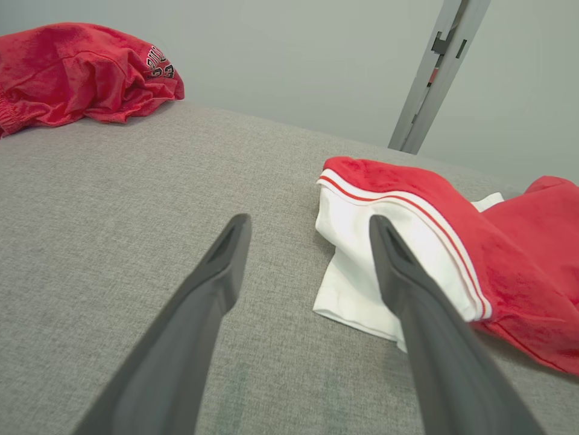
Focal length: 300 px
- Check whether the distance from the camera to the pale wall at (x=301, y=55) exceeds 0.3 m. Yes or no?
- yes
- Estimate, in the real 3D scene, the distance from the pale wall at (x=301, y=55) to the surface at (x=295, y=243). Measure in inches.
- It's about 20.4 in.
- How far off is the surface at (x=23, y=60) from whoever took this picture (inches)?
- Roughly 11.0 in from the viewpoint.
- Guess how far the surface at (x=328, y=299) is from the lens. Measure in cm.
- Maybe 19.1 cm.
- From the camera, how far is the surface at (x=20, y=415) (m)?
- Roughly 0.132 m from the viewpoint.
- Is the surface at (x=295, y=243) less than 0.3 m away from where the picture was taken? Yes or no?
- yes
